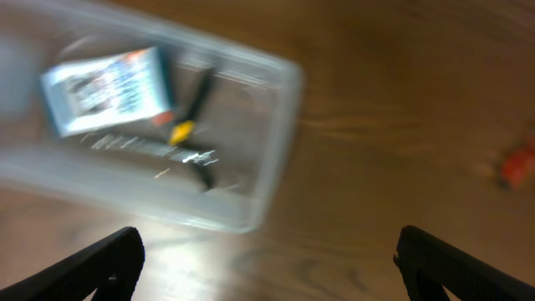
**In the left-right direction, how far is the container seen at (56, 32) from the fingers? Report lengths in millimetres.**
left: 273 mm

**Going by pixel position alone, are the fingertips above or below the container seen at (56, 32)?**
below

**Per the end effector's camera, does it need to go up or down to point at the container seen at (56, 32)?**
up

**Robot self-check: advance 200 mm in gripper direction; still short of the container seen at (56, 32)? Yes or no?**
yes

